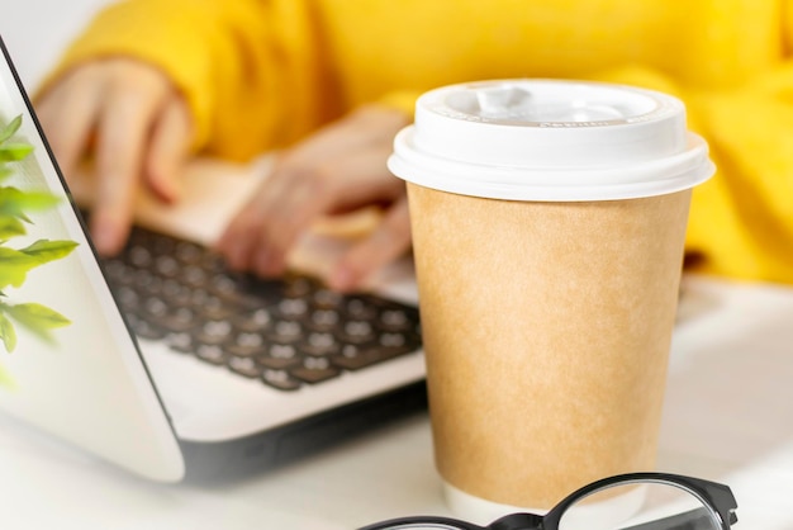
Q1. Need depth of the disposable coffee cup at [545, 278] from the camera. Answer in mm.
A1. 401 mm

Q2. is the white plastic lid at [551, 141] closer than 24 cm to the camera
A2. Nope

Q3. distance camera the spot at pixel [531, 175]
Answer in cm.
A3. 38.8 cm

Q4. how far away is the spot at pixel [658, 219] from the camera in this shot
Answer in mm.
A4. 404 mm

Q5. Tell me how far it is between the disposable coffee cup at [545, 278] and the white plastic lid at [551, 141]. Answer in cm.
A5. 3.9 cm

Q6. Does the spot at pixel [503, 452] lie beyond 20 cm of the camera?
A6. Yep

